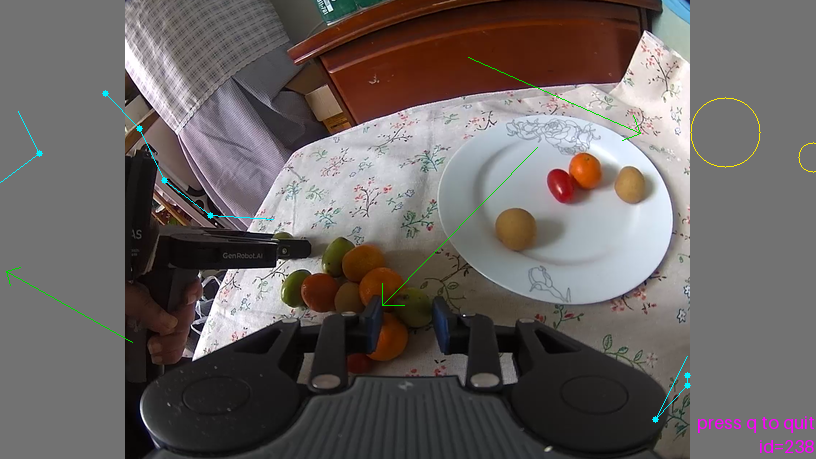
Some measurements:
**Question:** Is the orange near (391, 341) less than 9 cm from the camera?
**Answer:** No

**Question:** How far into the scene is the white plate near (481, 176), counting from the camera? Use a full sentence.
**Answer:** The white plate near (481, 176) is at a depth of 23.0 cm.

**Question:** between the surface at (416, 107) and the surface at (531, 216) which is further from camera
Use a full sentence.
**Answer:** Of the surface at (416, 107) and the surface at (531, 216), the more remote from the camera is the surface at (416, 107).

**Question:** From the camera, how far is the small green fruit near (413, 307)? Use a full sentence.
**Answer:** The small green fruit near (413, 307) lies at roughly 16.1 cm from the camera.

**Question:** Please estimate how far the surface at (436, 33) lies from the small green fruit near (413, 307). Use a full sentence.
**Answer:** Measured in 3D, the distance from the surface at (436, 33) to the small green fruit near (413, 307) is 29.4 cm.

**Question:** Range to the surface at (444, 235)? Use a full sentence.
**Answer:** Looking through the camera, the surface at (444, 235) is about 21.4 cm away.

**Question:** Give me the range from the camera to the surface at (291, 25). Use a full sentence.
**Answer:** Relative to the camera, the surface at (291, 25) sits at a depth of 57.1 cm.

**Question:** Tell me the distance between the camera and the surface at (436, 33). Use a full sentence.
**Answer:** The surface at (436, 33) appears at a camera distance of 25.3 cm.

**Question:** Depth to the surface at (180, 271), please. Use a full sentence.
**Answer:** The distance from the camera to the surface at (180, 271) comes out to 14.8 cm.

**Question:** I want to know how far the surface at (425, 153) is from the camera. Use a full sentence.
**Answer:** The photo places the surface at (425, 153) at a depth of 29.3 cm.

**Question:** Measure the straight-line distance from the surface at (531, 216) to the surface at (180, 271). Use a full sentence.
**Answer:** Going straight from the surface at (531, 216) to the surface at (180, 271) covers 25.5 cm.

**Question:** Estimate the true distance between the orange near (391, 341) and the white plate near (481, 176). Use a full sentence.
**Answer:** Measured in 3D, the distance from the orange near (391, 341) to the white plate near (481, 176) is 15.7 cm.

